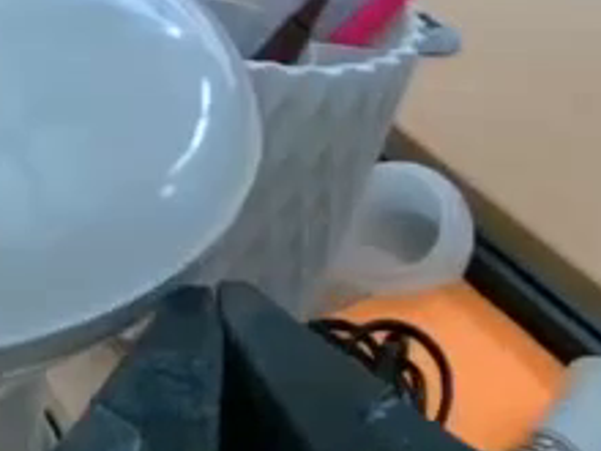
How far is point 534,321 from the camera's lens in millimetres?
374

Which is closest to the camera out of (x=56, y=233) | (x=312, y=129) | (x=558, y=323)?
(x=56, y=233)

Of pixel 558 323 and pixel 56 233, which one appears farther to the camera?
pixel 558 323

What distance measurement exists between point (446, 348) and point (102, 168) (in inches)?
10.47

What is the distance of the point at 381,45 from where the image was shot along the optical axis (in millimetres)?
310

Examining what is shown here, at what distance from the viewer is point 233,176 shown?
11.7 centimetres

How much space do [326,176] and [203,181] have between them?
0.164m

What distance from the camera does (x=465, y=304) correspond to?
1.246 ft

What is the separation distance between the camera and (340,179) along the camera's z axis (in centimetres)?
28.0

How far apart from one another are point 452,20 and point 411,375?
15.95 inches

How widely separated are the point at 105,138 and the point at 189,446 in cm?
5.4

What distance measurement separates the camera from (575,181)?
51.0 cm

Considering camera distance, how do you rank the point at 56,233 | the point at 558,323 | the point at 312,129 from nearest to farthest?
the point at 56,233
the point at 312,129
the point at 558,323

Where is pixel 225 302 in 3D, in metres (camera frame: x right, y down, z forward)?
(-0.009, 0.008, 0.099)

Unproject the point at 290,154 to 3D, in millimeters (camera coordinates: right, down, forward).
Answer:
(-4, -21, 260)

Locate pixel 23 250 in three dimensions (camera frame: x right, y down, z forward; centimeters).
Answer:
(-3.2, 0.3, 9.8)

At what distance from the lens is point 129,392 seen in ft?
0.247

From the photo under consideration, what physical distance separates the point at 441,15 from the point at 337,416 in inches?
24.06

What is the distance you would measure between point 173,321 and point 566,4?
70.3cm

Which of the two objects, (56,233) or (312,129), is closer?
(56,233)

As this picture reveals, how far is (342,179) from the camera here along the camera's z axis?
11.06 inches

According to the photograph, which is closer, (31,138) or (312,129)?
(31,138)

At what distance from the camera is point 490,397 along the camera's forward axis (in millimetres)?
342
